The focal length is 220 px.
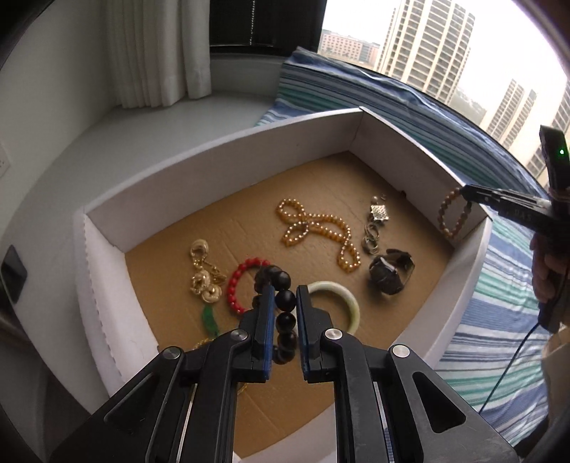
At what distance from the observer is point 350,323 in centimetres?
21.8

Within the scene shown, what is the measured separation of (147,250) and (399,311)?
1.063 feet

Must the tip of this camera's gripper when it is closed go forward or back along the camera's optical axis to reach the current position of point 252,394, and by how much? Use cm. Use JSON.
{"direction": "forward", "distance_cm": 4.1}

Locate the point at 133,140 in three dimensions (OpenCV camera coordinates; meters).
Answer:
(-0.340, -0.215, 0.379)

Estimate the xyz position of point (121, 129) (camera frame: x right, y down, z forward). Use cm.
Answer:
(-41.9, -27.5, 40.7)

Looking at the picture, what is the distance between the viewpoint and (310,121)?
0.282m

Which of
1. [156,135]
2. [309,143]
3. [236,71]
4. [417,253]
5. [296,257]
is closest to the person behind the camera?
[296,257]

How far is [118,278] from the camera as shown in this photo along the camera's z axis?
0.595 feet

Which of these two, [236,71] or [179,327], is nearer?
[179,327]

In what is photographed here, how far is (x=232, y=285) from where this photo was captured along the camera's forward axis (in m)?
0.228

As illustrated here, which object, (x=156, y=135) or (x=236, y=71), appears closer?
(x=156, y=135)

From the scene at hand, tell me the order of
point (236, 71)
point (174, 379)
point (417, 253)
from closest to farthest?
1. point (174, 379)
2. point (417, 253)
3. point (236, 71)

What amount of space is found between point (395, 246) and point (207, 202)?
270 millimetres

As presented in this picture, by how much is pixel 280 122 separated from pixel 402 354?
280 mm

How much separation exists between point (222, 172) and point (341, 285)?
0.197 meters

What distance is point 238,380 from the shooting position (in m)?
0.062

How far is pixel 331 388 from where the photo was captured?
180 millimetres

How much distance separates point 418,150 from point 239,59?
514mm

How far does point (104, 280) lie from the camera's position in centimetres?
14.5

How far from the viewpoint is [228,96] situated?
1.689 feet

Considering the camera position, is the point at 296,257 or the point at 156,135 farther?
the point at 156,135

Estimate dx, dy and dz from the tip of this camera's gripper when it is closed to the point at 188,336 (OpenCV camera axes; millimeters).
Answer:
(-97, 68, 64)

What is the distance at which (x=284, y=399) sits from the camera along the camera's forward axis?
0.171 m

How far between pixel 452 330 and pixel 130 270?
0.342m

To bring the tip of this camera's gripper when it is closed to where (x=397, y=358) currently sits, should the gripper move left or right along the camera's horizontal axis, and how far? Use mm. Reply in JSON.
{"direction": "right", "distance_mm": 39}

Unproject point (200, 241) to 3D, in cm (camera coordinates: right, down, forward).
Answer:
(-10.0, 0.7, 25.2)

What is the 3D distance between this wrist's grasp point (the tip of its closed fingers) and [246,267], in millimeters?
119
